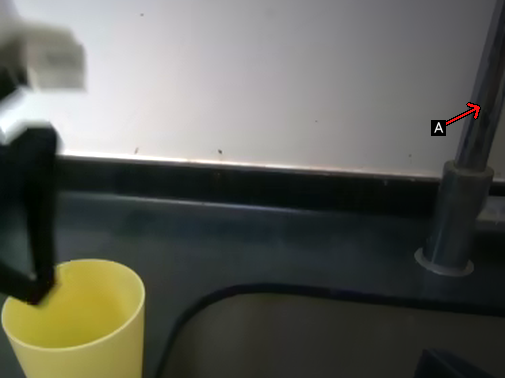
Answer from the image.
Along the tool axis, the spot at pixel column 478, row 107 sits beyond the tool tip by 25.9 cm.
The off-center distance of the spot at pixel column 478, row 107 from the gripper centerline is 20.4 cm to the right.
